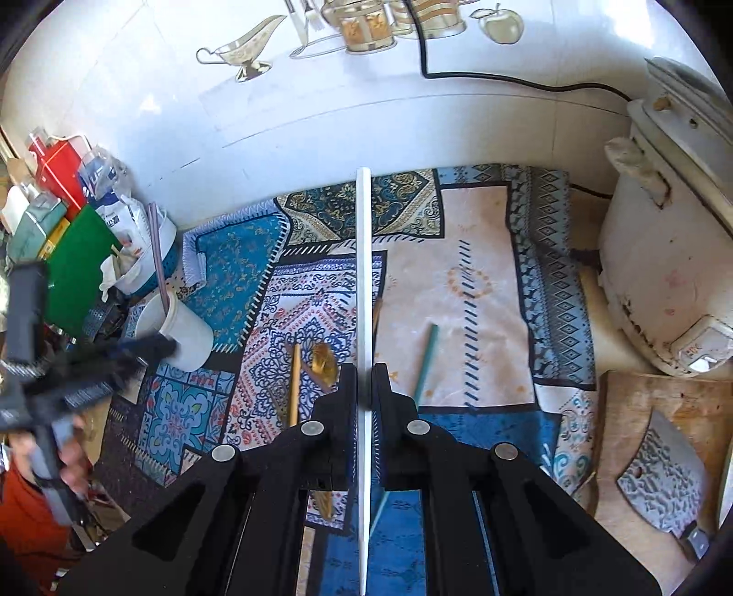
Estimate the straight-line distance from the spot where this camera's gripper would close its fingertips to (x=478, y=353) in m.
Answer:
0.177

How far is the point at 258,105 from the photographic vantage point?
28.2 centimetres

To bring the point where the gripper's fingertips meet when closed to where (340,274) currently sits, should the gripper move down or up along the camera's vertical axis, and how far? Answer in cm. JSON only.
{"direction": "up", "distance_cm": 7.3}

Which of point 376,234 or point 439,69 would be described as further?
point 376,234

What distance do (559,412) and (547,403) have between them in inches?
0.66

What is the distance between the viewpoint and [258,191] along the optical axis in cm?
41.9

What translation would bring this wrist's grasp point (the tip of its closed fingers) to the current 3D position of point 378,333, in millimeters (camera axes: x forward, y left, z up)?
(174, -21, 3)

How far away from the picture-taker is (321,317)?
1.118 feet

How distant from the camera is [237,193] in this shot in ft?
1.399

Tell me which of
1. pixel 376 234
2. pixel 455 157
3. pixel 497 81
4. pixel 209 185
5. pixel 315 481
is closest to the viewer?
pixel 315 481

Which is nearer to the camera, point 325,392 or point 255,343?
point 325,392

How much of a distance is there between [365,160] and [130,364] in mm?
344

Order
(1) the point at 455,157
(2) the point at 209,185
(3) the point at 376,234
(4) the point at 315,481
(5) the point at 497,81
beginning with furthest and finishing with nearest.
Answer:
(2) the point at 209,185 → (3) the point at 376,234 → (1) the point at 455,157 → (5) the point at 497,81 → (4) the point at 315,481

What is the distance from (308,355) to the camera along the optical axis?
316 millimetres

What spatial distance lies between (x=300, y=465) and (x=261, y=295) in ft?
1.152

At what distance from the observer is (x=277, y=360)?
32.5 cm

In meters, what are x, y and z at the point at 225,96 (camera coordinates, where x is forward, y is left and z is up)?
(0.268, 0.176, 0.271)

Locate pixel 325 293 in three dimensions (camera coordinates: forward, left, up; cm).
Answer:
(35.5, 4.1, 1.2)

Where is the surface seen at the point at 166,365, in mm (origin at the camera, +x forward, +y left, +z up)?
(377, 312, -102)

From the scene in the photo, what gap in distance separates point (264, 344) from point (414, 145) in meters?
0.311

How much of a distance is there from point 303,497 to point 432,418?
20.6cm

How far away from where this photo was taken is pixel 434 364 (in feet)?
0.884

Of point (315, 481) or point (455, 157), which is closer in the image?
point (315, 481)

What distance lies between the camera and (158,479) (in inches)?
10.71

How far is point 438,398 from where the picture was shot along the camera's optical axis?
0.822 feet

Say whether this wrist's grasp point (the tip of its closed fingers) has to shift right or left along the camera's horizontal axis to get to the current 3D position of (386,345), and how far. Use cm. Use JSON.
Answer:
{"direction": "right", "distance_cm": 2.8}

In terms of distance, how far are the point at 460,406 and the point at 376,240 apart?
0.233 meters
